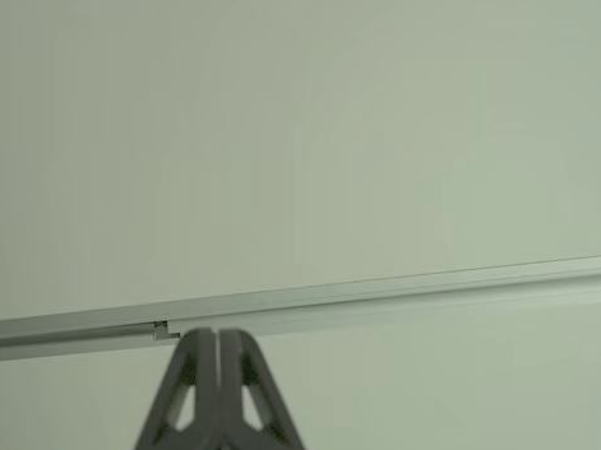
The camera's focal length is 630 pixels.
At what distance from the camera does the point at <291, 245> appear? Round it.

Somewhere near 80 cm.

Ranking the point at <44, 97> and the point at <507, 241> by distance from the camera, which comes out farther?

The point at <507, 241> lies farther out.

Let me know whether the point at <590, 357> is farther from the camera than 40 cm.

Yes

